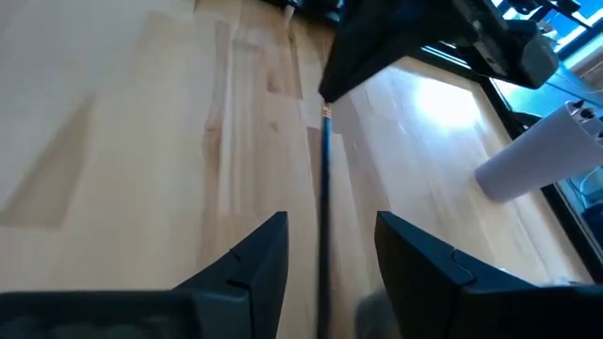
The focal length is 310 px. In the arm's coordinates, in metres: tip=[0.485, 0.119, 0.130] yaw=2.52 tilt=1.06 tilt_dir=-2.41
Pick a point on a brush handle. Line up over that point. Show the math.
Brush handle: at (324, 179)
Going straight down, the gripper lands at: (253, 309)
Offset right in the image ≈ 0.056 m
Offset up in the image ≈ 0.124 m
Image right, in the arm's axes = (cos(yaw), sin(yaw)) = (cos(2.52), sin(2.52)) = (-0.813, 0.582)
Image up, in the arm's axes = (-sin(yaw), cos(yaw)) = (-0.582, -0.813)
Move = offset right × image right + offset up × image up = 0.056 × (-0.813, 0.582) + 0.124 × (-0.582, -0.813) = (-0.118, -0.068) m
Target = tip + move = (0.485, 0.119) + (-0.118, -0.068) = (0.367, 0.051) m
Distance to move = √((-0.118)² + (-0.068)²) = 0.136 m
Already lined up (within 0.02 m)? 0.136 ≥ 0.02, so no
